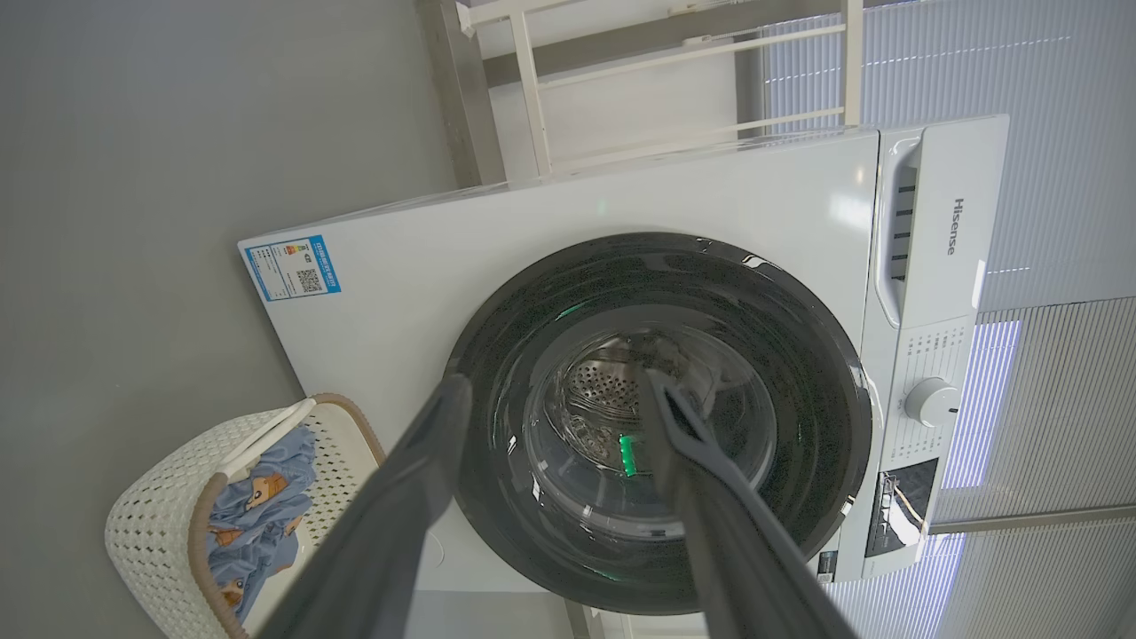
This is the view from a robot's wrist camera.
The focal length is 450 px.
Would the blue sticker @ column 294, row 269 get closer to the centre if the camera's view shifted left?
yes
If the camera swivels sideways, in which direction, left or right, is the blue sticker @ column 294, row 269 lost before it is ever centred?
right
